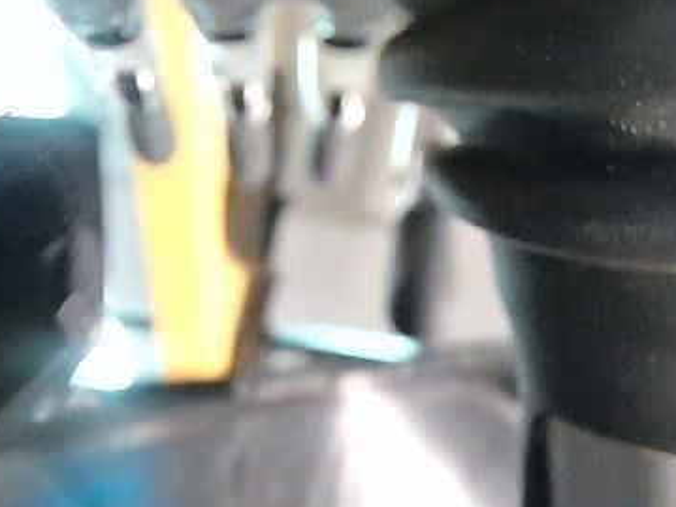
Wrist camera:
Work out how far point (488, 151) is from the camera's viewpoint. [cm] 7 cm.
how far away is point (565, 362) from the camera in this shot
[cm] 7 cm.
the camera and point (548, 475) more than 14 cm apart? No.
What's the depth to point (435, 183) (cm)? 7 cm.
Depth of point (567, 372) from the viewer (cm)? 7 cm.
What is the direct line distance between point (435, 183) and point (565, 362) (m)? 0.03 m.
